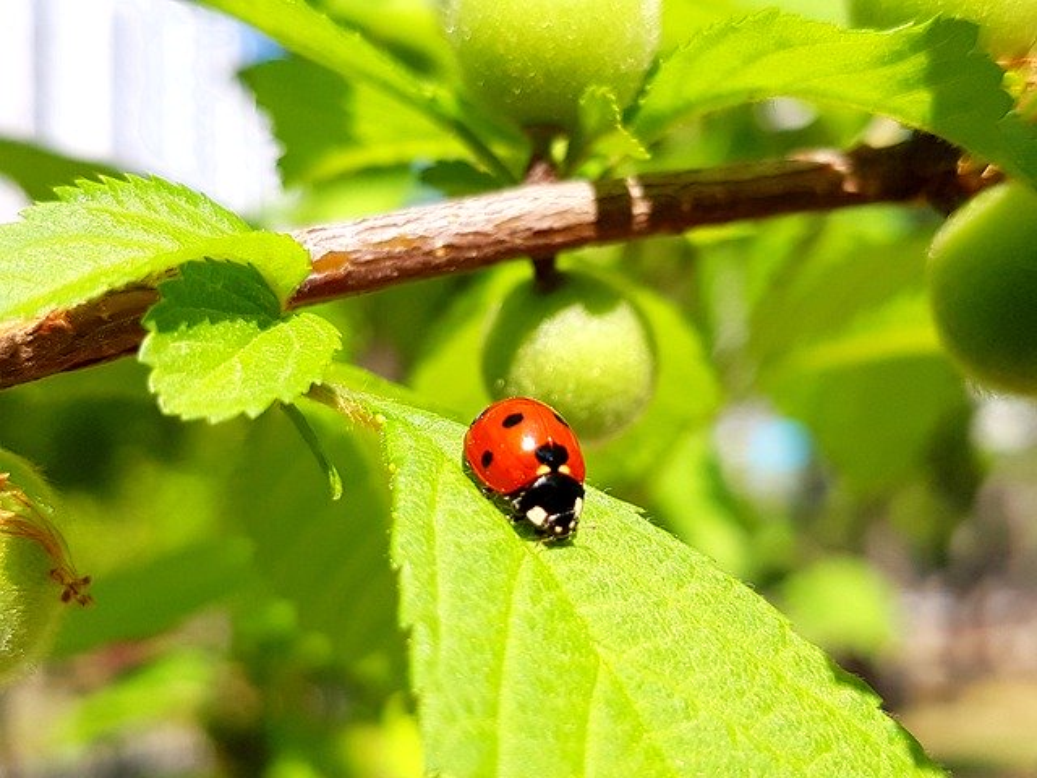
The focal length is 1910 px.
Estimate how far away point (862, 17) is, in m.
0.127
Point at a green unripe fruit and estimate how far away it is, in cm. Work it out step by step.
Position in the image: (572, 354)
Edge pixels: (496, 316), (652, 391)
Size in the image = sqrt((652 - 496)^2 + (391 - 316)^2) = 173 px
True size ≈ 1.2 cm
Distance from the camera = focal length * true size / size in the image = 1910 * 1.2 / 173 = 13.2 cm
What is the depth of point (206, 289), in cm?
10.7
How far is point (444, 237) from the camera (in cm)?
12.3
